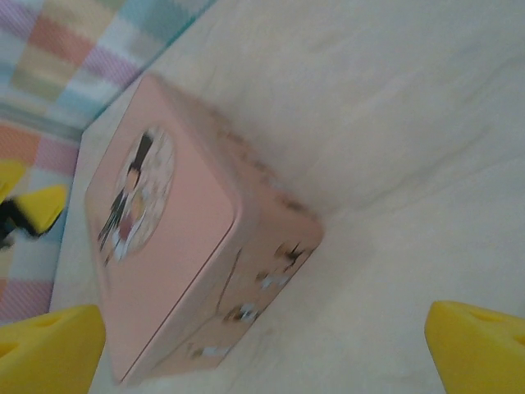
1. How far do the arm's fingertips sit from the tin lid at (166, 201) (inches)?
Roughly 6.4 in.
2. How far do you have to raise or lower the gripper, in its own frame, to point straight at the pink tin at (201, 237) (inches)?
Down by 1.4 in.
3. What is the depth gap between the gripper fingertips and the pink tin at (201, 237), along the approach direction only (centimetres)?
Roughly 9.8 cm.
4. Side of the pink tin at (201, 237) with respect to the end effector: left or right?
Left.
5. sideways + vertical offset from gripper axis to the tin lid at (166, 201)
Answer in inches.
Left by 2.7 in; down by 1.4 in.
